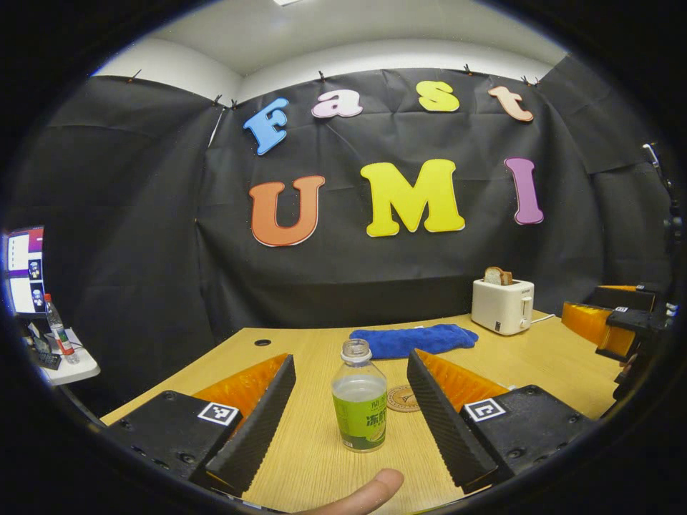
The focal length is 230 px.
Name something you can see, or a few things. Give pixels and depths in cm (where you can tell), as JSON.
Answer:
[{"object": "monitor", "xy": [24, 270]}, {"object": "wooden counter", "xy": [313, 458]}, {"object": "round coaster", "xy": [403, 398], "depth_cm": 30.2}, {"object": "white toaster", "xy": [502, 306], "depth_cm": 48.7}, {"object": "water bottle", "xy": [359, 407]}, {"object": "small white side table", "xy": [69, 368]}]

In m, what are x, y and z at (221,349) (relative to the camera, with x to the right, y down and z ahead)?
(-0.348, 0.294, 0.527)

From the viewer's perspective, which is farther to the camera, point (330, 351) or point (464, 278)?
point (464, 278)

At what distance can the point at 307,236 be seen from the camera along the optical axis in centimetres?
72.3

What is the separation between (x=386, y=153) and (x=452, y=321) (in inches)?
26.94

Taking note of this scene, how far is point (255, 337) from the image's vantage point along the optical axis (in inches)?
25.02

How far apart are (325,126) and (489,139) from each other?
64.4 cm

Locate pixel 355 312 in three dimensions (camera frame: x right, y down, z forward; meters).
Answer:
(0.038, 0.206, 0.721)

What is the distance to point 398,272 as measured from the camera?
0.69 meters

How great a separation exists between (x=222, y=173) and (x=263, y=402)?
0.94 meters

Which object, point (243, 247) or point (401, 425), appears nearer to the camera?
point (401, 425)

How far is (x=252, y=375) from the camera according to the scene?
0.361 ft

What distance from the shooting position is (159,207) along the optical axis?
581 millimetres

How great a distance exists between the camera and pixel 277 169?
75.5cm

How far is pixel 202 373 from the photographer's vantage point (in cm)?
37.9

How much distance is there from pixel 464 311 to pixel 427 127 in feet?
2.57

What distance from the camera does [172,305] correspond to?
0.60 metres

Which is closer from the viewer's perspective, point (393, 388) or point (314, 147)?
point (393, 388)
